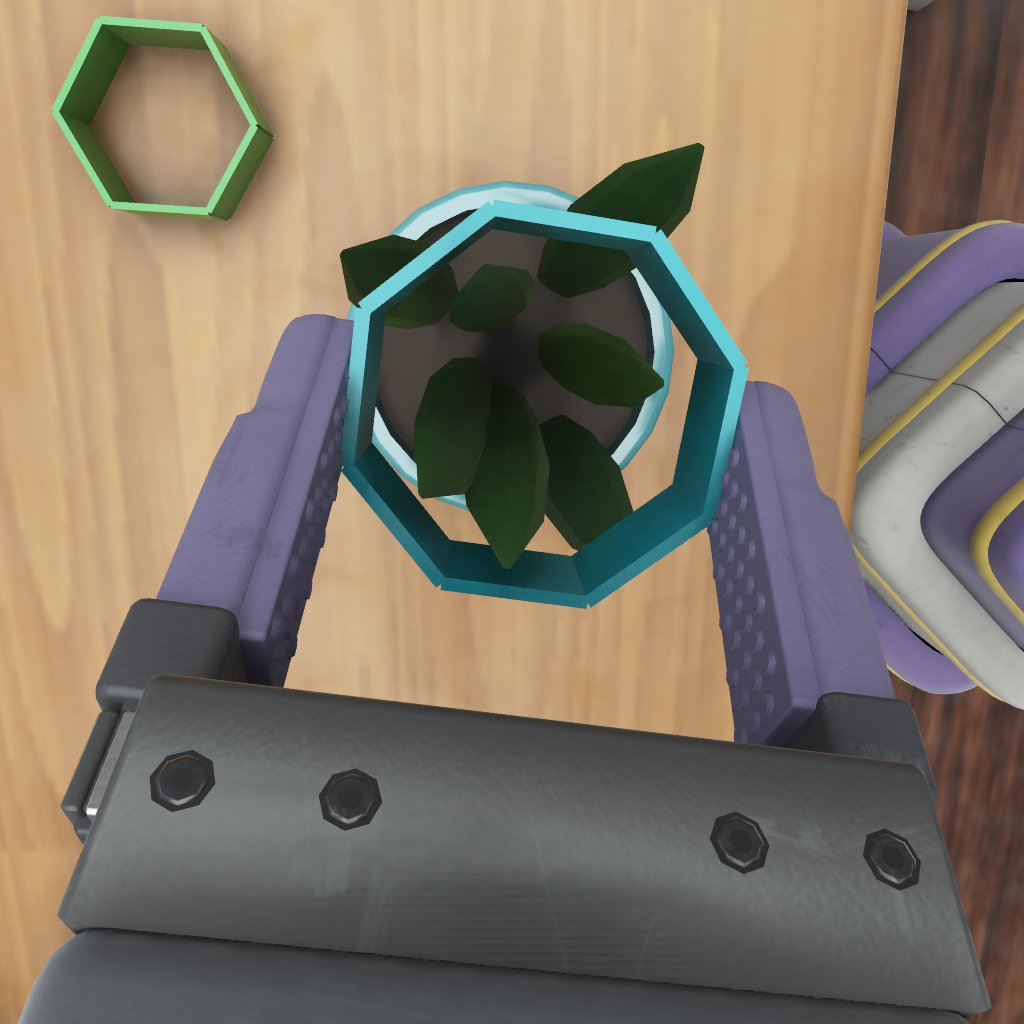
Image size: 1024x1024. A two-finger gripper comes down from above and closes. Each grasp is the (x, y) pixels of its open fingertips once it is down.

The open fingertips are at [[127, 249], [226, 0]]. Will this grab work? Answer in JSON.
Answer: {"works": true}

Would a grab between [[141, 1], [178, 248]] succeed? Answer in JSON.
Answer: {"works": true}

